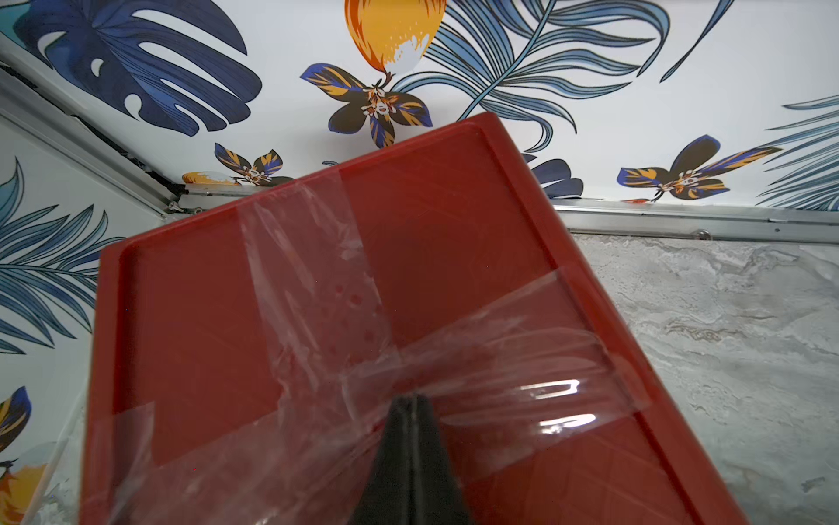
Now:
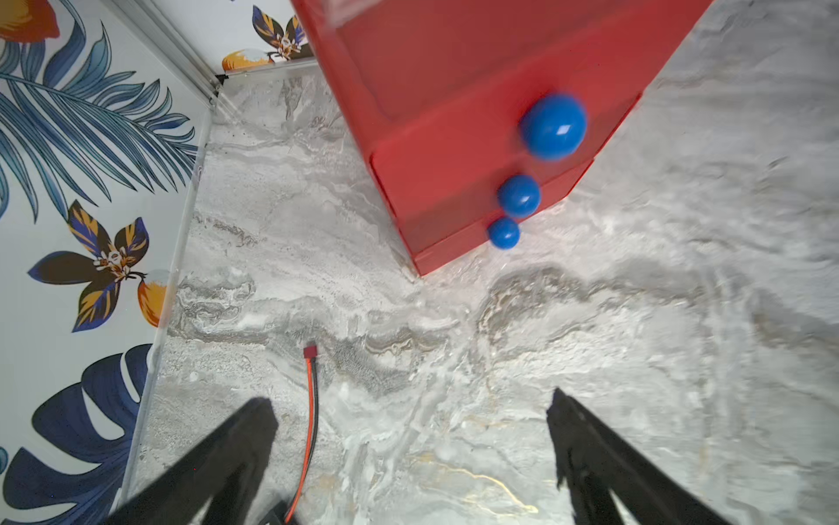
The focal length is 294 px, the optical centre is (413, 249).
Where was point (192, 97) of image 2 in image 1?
[141, 211]
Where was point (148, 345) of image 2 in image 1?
out of view
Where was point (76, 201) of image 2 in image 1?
out of view
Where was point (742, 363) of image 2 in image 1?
out of view
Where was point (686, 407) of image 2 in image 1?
out of view
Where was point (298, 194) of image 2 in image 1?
hidden
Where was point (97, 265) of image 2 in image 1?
out of view
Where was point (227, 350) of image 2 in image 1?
out of view
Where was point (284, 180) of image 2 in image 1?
hidden
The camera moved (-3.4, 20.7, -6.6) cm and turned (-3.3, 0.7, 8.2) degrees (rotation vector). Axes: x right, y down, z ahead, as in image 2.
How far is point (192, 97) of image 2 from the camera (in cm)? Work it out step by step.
Same point in image 1: (141, 211)
Lens distortion: small, but non-square pixels can throw off triangulation
Estimated depth ≈ 45.0 cm
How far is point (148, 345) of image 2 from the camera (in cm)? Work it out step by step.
Same point in image 1: out of view, so can't triangulate
Estimated depth ≈ 35.6 cm
